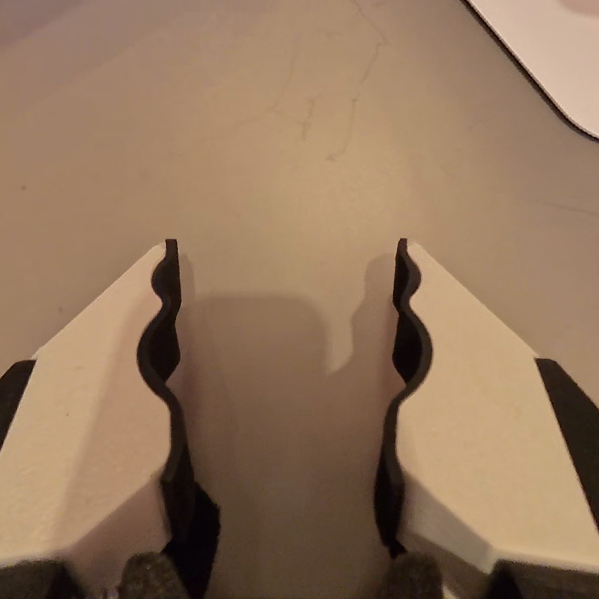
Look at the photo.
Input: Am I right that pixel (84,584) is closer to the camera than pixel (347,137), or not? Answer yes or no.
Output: Yes.
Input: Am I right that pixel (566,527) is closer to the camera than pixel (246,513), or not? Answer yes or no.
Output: Yes.
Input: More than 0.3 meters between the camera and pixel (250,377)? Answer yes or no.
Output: No.
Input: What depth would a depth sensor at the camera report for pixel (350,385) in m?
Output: It's about 0.158 meters away.
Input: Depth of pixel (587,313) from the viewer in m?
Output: The depth is 0.160 meters.
